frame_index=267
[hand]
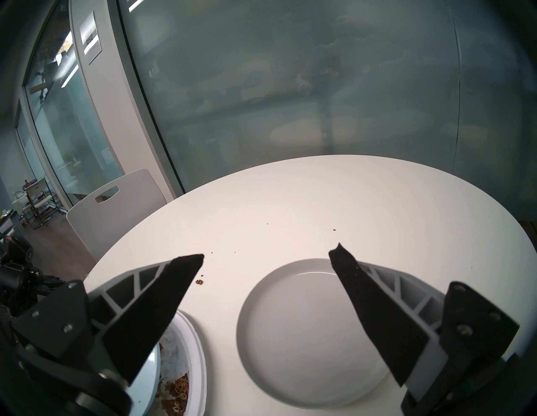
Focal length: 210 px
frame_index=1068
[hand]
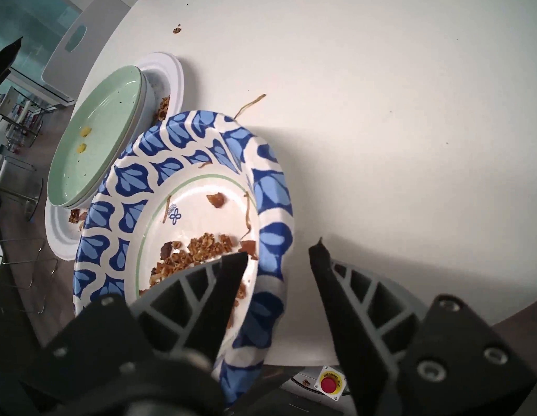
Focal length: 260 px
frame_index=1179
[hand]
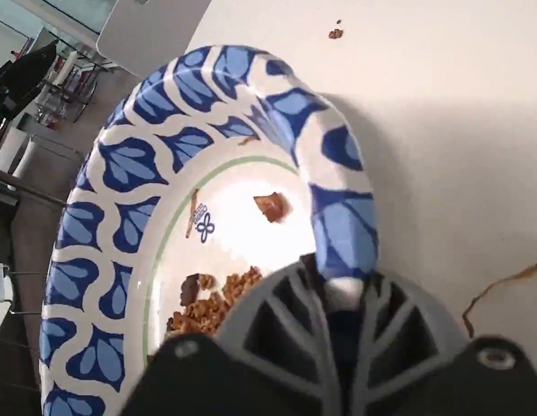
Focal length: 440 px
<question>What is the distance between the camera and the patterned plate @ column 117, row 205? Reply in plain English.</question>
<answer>Depth: 8.1 inches.</answer>
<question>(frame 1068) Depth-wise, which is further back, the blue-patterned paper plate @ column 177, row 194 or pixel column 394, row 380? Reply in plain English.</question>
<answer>Probably the blue-patterned paper plate @ column 177, row 194.</answer>
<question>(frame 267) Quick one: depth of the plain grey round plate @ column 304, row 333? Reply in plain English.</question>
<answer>Looks like 8.8 inches.</answer>
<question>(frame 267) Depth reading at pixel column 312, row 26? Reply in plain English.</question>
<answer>The depth is 23.5 inches.</answer>
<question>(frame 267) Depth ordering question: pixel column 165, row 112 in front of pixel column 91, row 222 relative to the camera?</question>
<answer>no</answer>
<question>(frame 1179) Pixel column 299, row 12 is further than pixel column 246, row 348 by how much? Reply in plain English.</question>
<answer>I'd say 12.3 inches.</answer>
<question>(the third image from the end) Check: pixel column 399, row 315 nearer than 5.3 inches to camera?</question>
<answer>yes</answer>
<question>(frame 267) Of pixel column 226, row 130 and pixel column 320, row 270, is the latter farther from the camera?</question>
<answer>no</answer>
